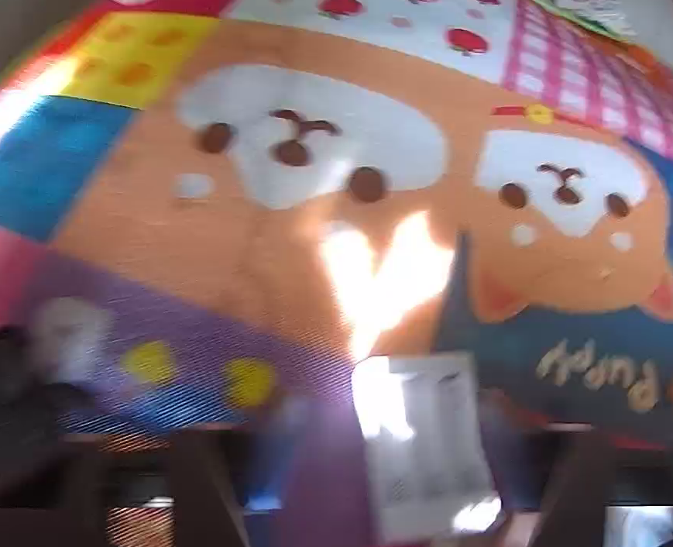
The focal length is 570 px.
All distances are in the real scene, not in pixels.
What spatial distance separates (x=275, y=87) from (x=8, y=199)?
6.68 inches

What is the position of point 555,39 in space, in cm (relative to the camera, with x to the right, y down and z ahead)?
(16.7, -18.2, 39.7)

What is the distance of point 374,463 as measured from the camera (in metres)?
0.229

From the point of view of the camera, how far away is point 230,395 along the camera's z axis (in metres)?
0.241

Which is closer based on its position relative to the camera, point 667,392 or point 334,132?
point 667,392

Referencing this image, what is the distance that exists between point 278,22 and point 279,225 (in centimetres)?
16.4

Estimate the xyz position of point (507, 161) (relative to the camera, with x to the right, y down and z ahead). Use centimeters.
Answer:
(9.6, -6.3, 31.2)

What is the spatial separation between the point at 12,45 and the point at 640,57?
1.339 metres

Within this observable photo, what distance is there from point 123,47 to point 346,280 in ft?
0.768

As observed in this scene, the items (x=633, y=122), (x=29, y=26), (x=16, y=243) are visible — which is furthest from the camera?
(x=29, y=26)

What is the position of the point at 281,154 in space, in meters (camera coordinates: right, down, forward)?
(-0.030, -0.063, 0.305)

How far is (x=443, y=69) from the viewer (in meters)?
0.344

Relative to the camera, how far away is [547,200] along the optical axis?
11.88 inches

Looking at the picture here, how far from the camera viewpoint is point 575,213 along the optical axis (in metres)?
0.299

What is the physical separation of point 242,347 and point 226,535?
19.0 centimetres

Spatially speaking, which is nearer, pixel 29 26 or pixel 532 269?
pixel 532 269

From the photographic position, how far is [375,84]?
0.333 meters

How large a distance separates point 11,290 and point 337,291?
166mm

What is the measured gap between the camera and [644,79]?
45.5cm

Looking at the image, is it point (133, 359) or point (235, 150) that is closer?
point (133, 359)

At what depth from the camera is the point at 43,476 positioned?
0.075m

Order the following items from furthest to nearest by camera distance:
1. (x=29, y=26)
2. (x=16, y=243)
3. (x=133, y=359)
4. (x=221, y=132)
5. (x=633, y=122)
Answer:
(x=29, y=26) > (x=633, y=122) > (x=221, y=132) > (x=16, y=243) > (x=133, y=359)

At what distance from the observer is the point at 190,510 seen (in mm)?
69
